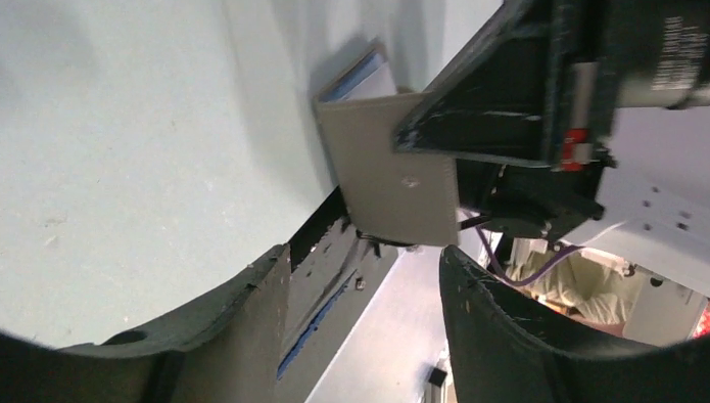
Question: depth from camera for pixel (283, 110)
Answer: About 23.1 centimeters

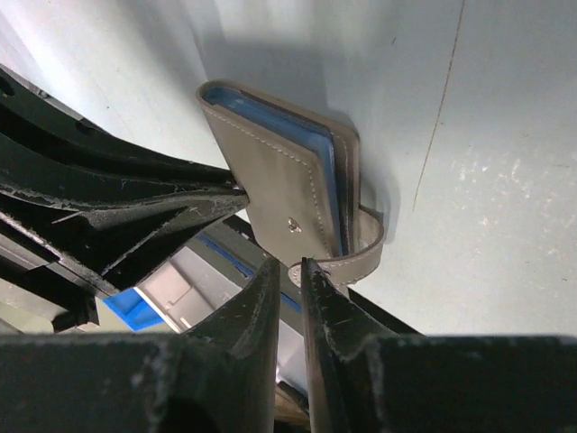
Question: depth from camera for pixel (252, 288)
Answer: About 10.7 centimeters

